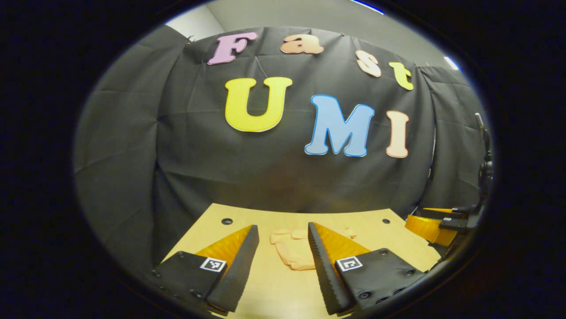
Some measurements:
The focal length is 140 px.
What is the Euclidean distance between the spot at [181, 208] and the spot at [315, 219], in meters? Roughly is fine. roughly 0.90 m
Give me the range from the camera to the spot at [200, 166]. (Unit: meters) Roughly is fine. The spot at [200, 166] sits about 0.72 m away.
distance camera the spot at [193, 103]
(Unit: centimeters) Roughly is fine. 67 cm.
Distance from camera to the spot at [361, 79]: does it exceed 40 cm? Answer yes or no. Yes
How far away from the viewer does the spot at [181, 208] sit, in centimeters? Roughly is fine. The depth is 77 cm.
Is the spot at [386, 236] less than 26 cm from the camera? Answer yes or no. No
